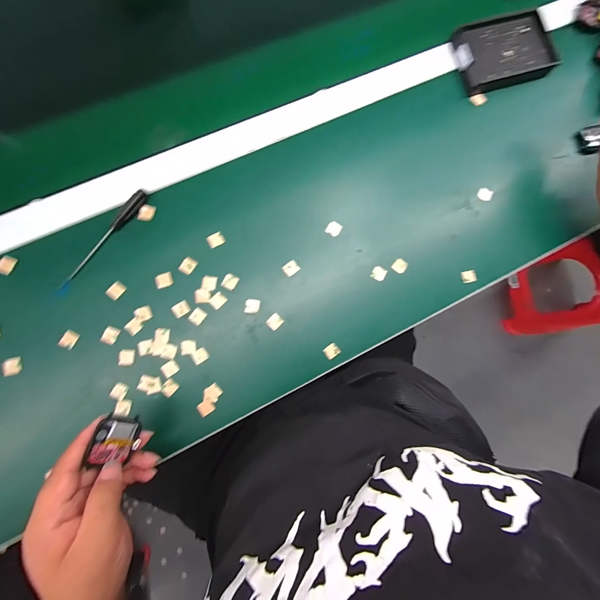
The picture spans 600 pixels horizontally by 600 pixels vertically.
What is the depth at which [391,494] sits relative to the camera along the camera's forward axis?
0.24m

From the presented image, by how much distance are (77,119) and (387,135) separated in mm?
728

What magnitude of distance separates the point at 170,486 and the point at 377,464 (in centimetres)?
35.9

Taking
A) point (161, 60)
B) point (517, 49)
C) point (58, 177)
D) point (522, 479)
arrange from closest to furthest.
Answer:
point (522, 479)
point (517, 49)
point (58, 177)
point (161, 60)

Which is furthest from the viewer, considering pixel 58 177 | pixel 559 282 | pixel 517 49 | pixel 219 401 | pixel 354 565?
pixel 559 282

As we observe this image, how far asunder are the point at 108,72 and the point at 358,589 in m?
1.07

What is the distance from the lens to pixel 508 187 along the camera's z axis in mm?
457

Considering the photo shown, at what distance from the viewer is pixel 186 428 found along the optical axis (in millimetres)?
335

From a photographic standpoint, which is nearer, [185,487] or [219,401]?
[219,401]

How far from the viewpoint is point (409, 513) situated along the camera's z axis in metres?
0.22

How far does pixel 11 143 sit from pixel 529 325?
1645 mm

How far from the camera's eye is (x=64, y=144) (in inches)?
25.57

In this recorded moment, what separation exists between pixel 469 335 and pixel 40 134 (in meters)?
1.56

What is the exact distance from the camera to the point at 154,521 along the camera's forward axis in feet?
3.13

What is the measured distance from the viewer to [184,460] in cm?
47.2

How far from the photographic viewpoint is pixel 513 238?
458 millimetres

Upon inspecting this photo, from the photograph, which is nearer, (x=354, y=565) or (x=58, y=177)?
(x=354, y=565)

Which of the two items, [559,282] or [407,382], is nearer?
[407,382]

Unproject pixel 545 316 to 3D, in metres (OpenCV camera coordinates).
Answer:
(0.922, 0.063, 1.069)

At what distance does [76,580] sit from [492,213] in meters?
0.65

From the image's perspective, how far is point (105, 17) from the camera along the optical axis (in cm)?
67.6

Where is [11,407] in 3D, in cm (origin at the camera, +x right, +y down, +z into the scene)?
(-33.4, 12.5, 33.0)

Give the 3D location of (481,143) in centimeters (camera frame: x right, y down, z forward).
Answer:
(28.3, -24.4, 44.3)
